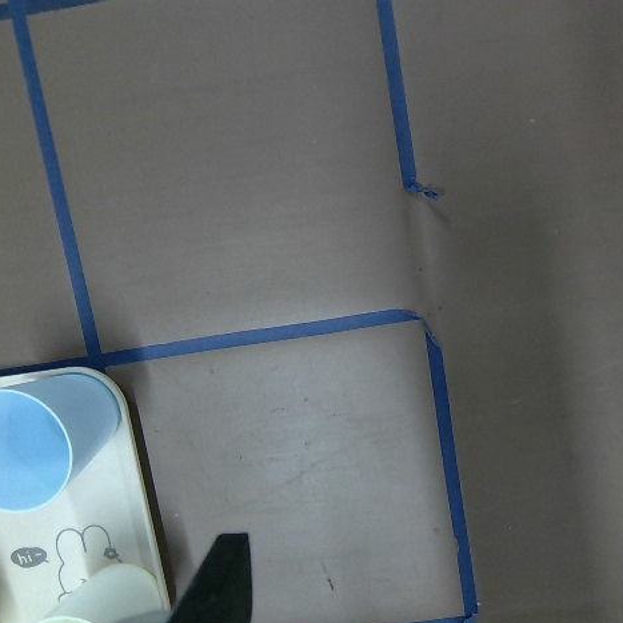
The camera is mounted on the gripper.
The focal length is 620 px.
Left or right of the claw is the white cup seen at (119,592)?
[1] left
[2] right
[1] left
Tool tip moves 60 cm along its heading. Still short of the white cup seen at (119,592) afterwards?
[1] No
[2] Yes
[1] No
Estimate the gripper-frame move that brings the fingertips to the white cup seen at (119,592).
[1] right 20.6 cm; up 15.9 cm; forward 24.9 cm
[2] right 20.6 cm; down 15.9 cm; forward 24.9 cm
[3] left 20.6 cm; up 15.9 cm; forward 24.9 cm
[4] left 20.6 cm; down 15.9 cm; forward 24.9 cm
[4] left 20.6 cm; down 15.9 cm; forward 24.9 cm
